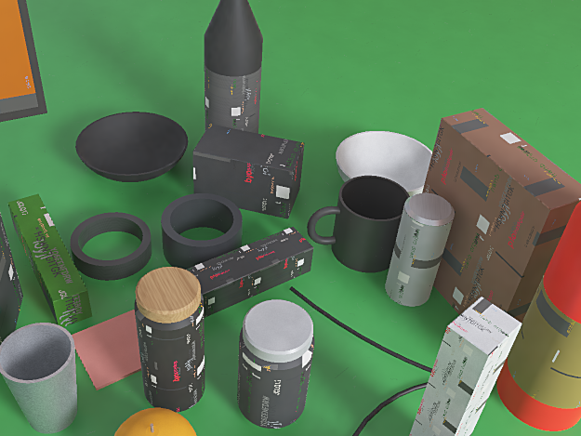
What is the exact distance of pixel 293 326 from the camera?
604 mm

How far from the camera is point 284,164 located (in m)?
0.85

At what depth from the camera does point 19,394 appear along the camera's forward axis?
23.07 inches

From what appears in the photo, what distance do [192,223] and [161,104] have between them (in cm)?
30.1

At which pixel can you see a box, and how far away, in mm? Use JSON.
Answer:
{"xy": [50, 261], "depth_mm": 745}

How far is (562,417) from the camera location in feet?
2.19

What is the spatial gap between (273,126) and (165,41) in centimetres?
33.2

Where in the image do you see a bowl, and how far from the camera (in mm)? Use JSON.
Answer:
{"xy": [132, 146], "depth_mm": 984}

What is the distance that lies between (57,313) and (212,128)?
32.1 cm

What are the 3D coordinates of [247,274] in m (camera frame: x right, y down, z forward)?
(-0.048, 0.063, 0.757)

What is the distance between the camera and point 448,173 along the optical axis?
738 mm

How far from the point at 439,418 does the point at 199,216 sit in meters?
0.41

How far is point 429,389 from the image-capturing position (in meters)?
0.56

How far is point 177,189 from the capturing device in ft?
3.03

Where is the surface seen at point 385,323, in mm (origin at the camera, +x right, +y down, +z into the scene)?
(107, 119, 772)

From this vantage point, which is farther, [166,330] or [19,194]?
[19,194]

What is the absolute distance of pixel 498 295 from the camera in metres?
0.72
